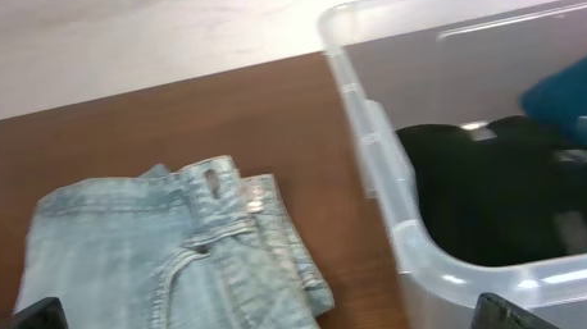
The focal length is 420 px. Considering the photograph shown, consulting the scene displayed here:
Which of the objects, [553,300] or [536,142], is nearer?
[553,300]

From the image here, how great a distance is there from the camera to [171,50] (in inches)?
23.53

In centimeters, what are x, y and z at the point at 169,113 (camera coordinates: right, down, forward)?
(-16.5, -6.8, 54.7)

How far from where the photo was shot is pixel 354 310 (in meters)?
0.274

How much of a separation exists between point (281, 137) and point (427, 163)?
202mm

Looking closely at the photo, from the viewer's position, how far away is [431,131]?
1.030ft

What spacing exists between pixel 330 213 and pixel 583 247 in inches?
7.08

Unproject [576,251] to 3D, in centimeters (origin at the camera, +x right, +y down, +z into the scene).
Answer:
(13.8, 4.3, 20.8)

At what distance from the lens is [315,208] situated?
356 millimetres

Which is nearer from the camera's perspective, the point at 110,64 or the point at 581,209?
the point at 581,209

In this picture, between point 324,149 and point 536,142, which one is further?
point 324,149

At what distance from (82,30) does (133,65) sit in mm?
82

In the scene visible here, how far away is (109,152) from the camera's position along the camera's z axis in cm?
49.2

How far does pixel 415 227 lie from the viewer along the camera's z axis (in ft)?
0.472

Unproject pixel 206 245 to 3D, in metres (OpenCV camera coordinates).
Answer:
(-0.064, 0.059, 0.303)

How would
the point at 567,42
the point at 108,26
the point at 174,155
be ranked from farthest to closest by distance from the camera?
the point at 108,26 → the point at 174,155 → the point at 567,42

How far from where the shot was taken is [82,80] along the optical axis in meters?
0.613

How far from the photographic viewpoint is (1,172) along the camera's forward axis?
1.652ft

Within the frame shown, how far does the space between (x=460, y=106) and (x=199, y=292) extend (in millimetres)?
286

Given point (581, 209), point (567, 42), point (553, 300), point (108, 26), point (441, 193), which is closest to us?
point (553, 300)

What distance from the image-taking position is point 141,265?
0.293 m

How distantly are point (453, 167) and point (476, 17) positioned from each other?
151 millimetres

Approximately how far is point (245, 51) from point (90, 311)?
0.436 meters
